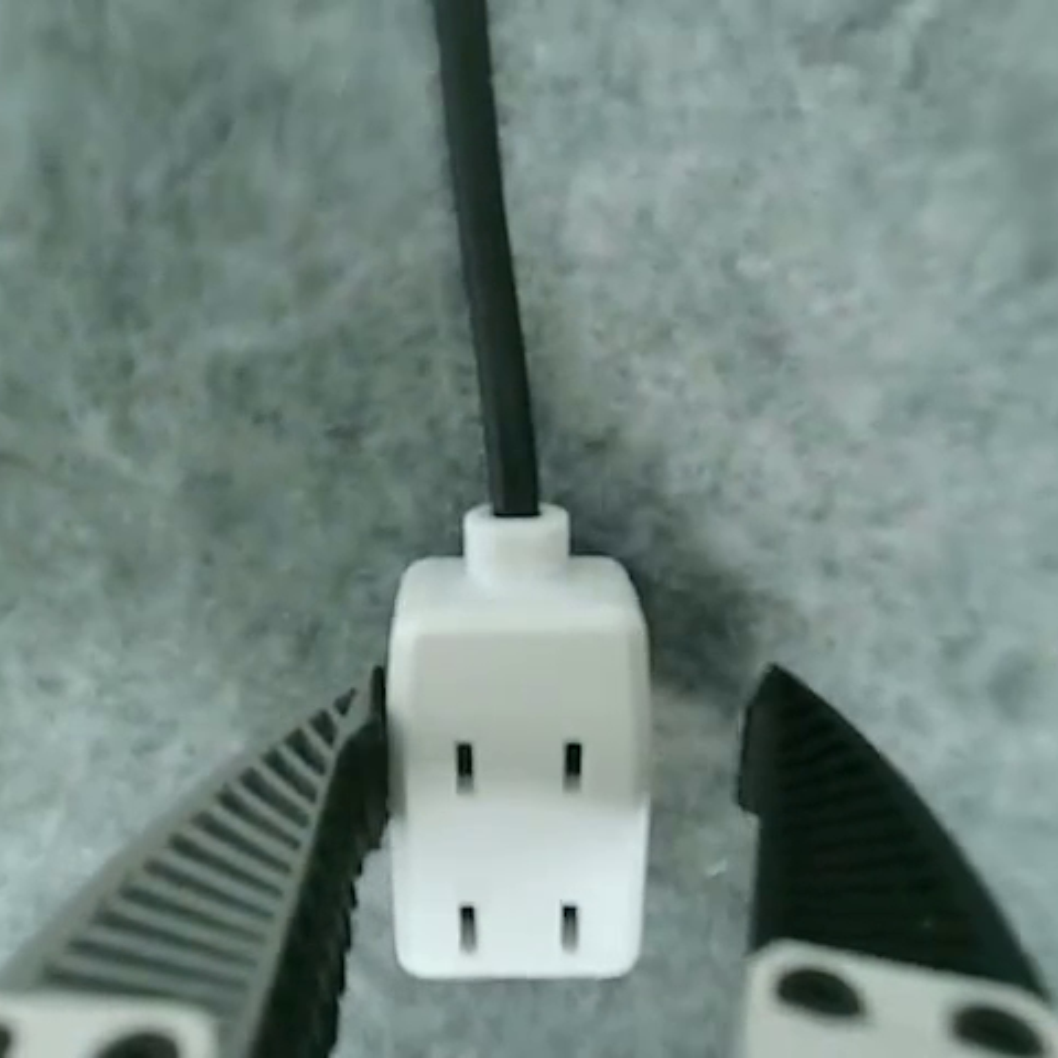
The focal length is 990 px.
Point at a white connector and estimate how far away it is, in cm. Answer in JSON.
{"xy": [519, 644], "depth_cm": 10.3}
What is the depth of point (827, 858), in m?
0.090
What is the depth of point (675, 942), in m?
0.141
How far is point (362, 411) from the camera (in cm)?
12.3
